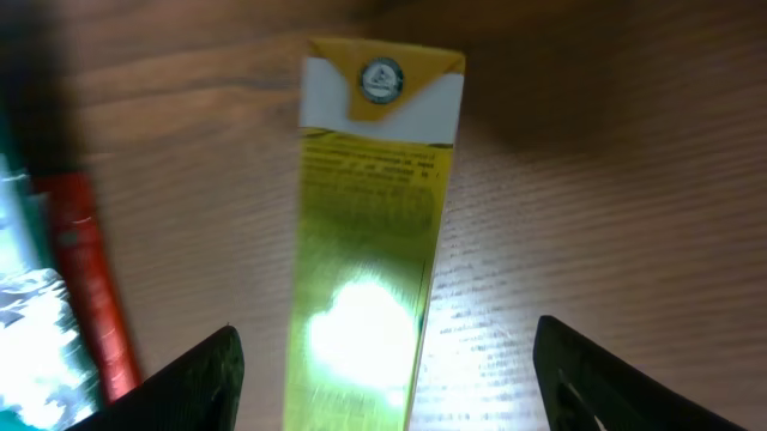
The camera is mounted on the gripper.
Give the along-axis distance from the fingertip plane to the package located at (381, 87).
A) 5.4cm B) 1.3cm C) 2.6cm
C
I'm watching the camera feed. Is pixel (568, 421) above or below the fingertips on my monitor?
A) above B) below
B
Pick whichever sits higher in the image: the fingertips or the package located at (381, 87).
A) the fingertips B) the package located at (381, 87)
B
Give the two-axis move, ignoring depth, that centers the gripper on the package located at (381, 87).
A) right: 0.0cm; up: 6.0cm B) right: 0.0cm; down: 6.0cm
A
